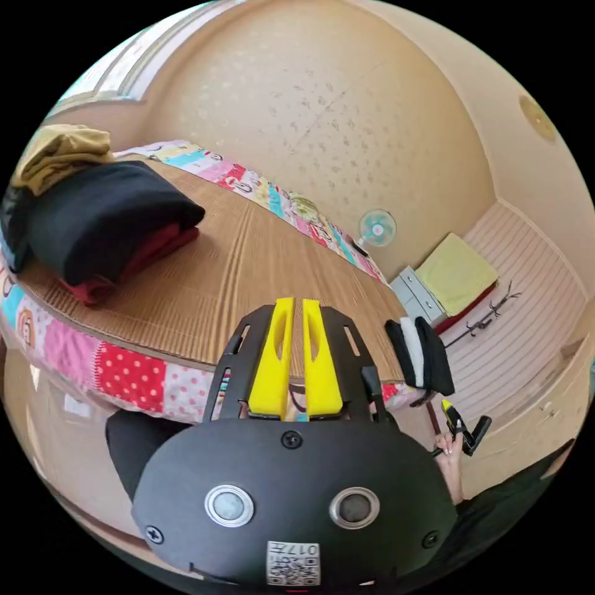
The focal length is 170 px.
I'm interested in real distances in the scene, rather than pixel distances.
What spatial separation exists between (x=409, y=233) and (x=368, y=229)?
36.47 inches

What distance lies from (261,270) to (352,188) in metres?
1.79

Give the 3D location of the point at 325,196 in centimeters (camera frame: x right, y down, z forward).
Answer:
(28.0, -117.9, 170.8)

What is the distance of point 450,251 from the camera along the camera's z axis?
2.08m

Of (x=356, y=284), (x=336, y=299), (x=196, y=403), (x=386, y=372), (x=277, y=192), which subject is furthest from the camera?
(x=277, y=192)

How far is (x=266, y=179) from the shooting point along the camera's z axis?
58.73 inches

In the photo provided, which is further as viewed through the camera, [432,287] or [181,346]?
[432,287]

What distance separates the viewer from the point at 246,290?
0.43m

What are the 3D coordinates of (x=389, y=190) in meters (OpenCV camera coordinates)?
(1.071, -1.357, 1.676)

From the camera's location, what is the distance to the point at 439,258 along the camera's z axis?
7.319 feet

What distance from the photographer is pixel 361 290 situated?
1.01 metres

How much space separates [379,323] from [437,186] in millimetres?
2325

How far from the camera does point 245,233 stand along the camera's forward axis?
602 millimetres

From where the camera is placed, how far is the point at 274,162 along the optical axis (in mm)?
1379

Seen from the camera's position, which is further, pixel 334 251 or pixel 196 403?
pixel 334 251

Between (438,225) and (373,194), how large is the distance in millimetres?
1324

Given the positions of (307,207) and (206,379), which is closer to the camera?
(206,379)

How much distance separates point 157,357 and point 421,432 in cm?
285.2

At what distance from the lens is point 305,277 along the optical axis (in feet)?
2.24

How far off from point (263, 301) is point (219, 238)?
25.0 cm

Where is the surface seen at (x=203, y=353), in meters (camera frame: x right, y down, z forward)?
(-0.161, 0.083, 0.259)

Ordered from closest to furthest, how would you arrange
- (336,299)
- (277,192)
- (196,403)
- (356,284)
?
(196,403) < (336,299) < (356,284) < (277,192)

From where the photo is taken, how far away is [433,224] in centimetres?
201.9
